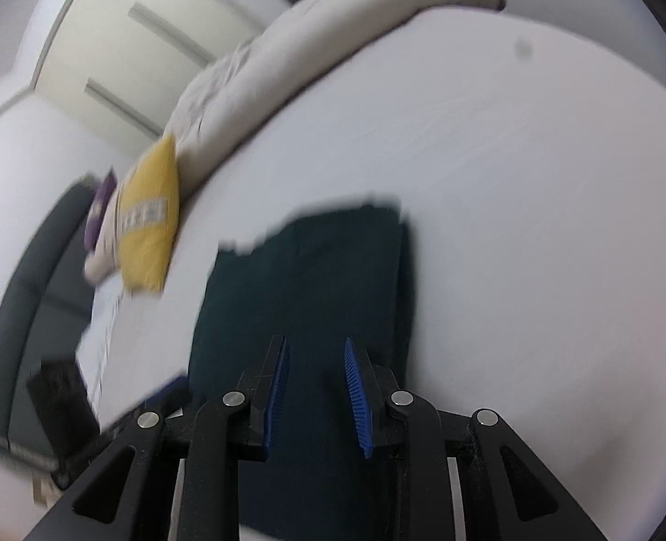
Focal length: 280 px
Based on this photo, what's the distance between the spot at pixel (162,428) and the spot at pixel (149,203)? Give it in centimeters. ~71.4 cm
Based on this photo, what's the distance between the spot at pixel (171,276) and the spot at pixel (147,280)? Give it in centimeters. ~16.7 cm
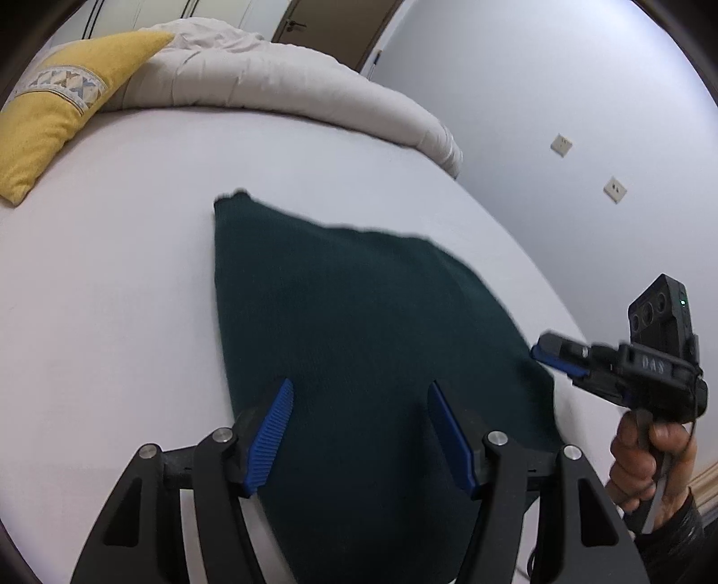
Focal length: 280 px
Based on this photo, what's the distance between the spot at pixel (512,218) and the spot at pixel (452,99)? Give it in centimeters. ~87.9 cm
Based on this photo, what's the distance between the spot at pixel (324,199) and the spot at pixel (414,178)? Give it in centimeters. ~25.4 cm
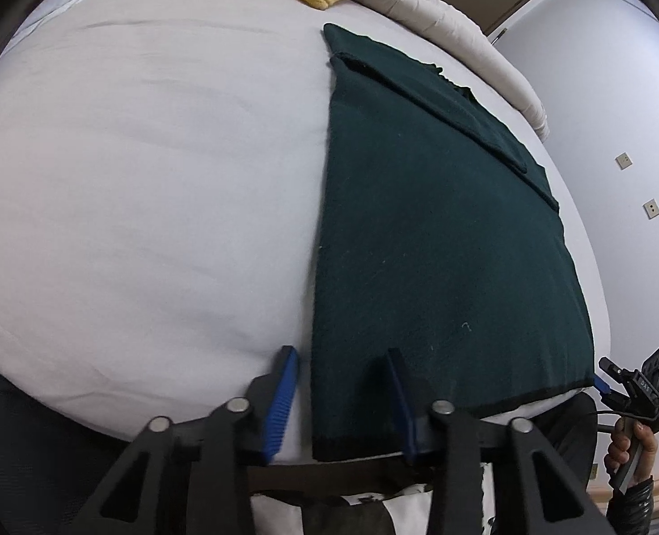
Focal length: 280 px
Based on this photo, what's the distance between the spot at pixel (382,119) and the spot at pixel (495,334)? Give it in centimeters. ~20.2 cm
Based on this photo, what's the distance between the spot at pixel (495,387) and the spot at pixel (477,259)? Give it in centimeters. ~9.9 cm
